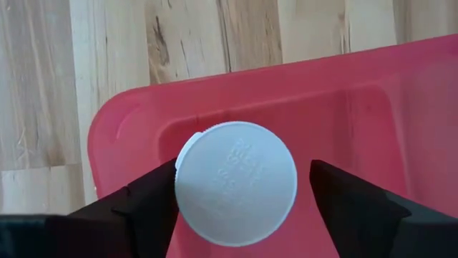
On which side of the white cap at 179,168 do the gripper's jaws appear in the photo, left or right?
right
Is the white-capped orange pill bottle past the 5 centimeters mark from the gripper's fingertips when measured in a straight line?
no
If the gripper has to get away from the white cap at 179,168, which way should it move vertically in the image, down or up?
down
